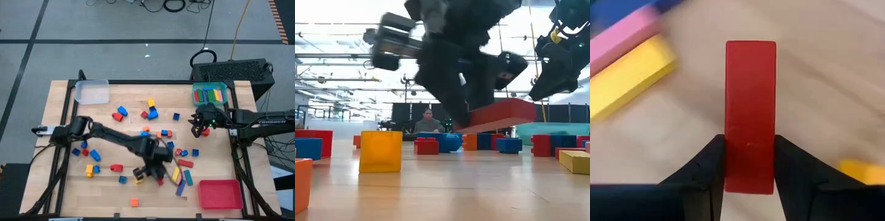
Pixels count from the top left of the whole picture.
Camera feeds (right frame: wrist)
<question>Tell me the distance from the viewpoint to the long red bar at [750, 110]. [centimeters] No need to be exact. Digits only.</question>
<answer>9</answer>
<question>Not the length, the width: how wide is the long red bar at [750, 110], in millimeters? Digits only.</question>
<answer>23</answer>
